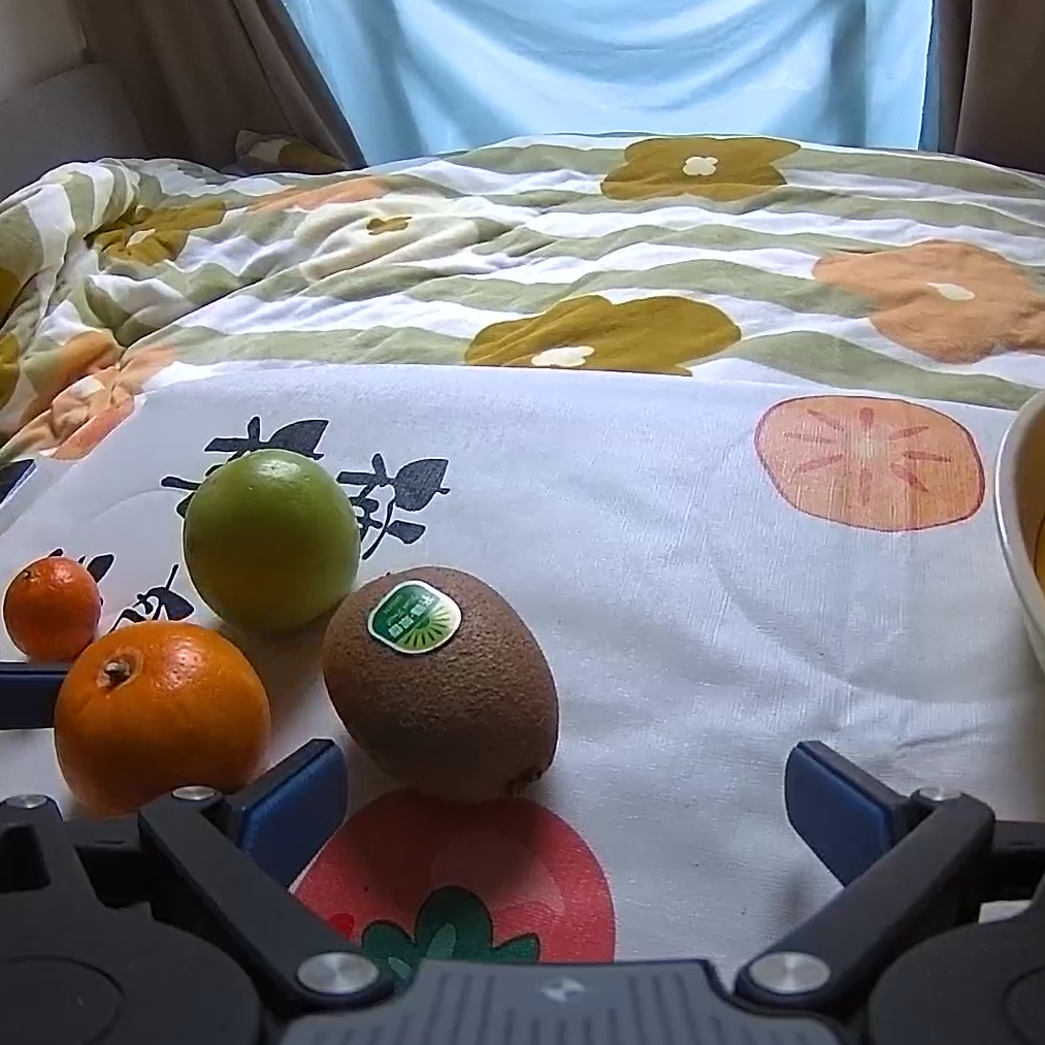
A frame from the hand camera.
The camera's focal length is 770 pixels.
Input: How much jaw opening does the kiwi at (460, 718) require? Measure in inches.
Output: 1.8 inches, roughly.
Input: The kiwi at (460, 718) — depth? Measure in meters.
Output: 0.160 meters.
